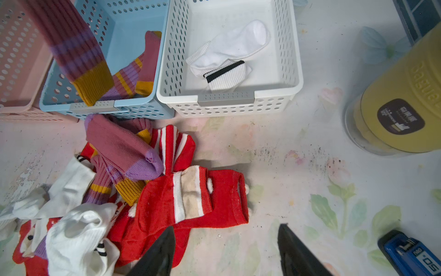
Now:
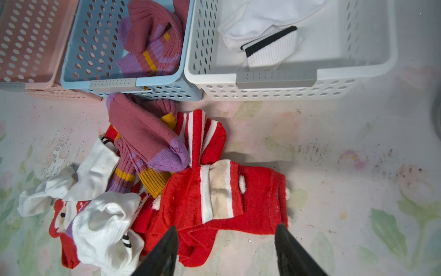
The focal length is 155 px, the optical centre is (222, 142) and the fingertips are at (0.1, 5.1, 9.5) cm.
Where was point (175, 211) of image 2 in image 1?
[150, 216]
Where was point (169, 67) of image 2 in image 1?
[143, 91]
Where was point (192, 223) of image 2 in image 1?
[166, 224]
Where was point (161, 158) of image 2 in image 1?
[137, 167]
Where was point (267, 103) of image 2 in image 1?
[228, 118]
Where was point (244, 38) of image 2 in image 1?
[206, 68]
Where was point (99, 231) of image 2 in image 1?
[74, 239]
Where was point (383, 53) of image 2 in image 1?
[297, 79]
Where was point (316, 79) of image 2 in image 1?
[254, 97]
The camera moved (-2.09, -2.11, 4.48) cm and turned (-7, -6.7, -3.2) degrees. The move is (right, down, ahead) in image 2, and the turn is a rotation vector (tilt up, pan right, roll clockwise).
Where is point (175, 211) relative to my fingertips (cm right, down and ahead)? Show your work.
Match in image 1: (150, 216)
Lens distortion: small
With the camera's turn undone = (150, 216) rotated by (7, 6.7, 3.2) degrees = (171, 188)
Shift in y = 188 - 211 = -23 px
Pixels from centre = 188 - 142 = 46 px
Depth = (focal length × move down - pixels from centre × move ahead) / shift = (155 × (-2.11) - 46 × 4.48) / (-23) = (-327.05 - 206.08) / (-23) = -533.13 / (-23) = 23.2 cm
Right of the camera ≈ -7.0 cm
Down from the camera ≈ 9.6 cm
Offset = (right, down, depth) - fingertips = (-7.0, 9.6, 23.2) - (0.1, 5.1, 9.5) = (-7.1, 4.5, 13.7) cm
Is that point where the fingertips would close? no
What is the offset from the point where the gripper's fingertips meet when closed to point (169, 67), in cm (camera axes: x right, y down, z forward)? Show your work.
Match in image 1: (143, 91)
Lens distortion: small
With the camera's turn undone = (143, 91) rotated by (7, 6.7, 3.2) degrees = (165, 68)
Shift in x = 165 - 169 = -4 px, too small to triangulate
Depth ≈ 25.9 cm
Right of the camera ≈ -8.9 cm
Down from the camera ≈ -11.8 cm
Offset = (right, down, depth) - fingertips = (-8.9, -11.8, 25.9) - (0.1, 5.1, 9.5) = (-9.0, -16.9, 16.4) cm
Is that point where the fingertips would close? no
